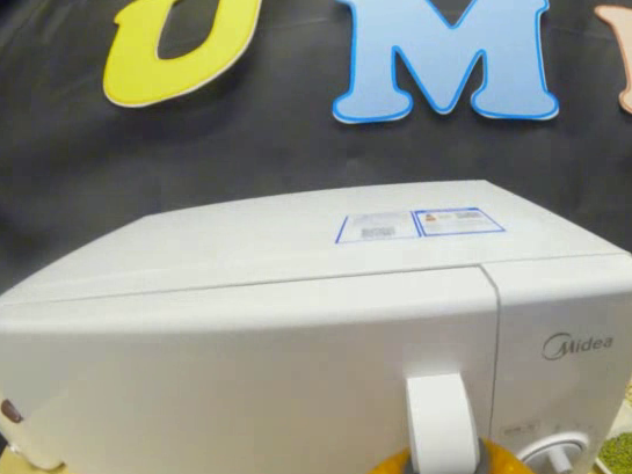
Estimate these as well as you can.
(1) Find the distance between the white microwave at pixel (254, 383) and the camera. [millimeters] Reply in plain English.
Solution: The white microwave at pixel (254, 383) is at a depth of 135 millimeters.
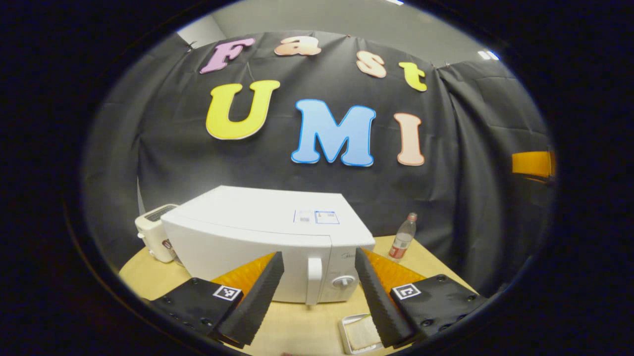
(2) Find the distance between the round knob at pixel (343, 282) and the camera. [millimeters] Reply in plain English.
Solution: The round knob at pixel (343, 282) is at a depth of 249 millimeters.
